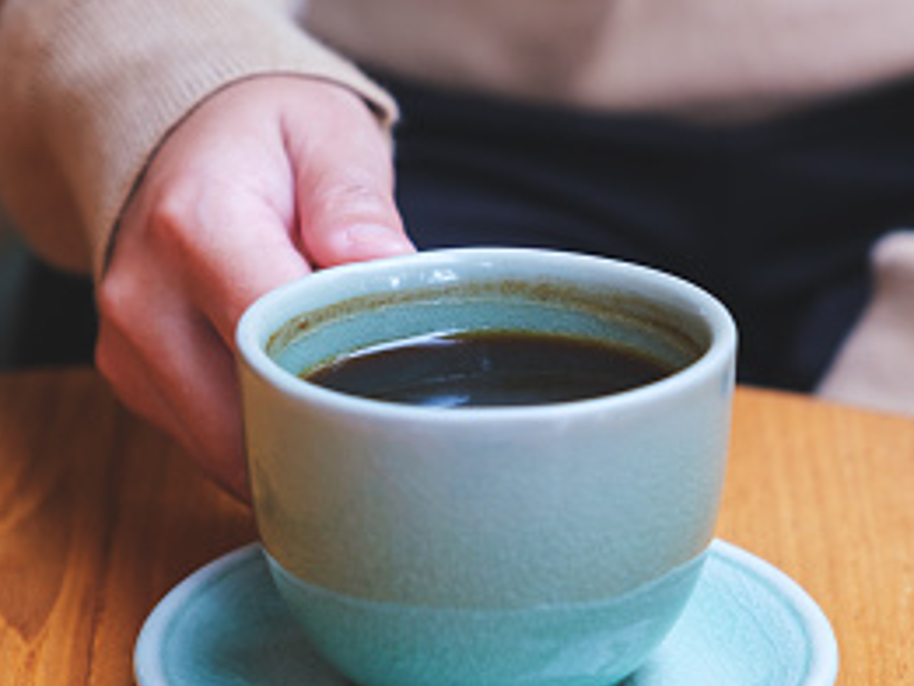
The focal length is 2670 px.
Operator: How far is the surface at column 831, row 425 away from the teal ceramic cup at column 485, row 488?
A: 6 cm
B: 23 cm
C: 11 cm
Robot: B
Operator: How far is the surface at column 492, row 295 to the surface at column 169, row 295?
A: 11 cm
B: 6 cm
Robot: A
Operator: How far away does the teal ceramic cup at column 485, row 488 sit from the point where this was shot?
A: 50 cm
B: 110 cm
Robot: A
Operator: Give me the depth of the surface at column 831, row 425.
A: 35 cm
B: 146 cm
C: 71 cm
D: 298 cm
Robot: C
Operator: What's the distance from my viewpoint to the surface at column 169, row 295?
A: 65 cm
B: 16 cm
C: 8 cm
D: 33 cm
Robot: A
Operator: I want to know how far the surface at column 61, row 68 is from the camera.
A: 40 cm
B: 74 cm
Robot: B
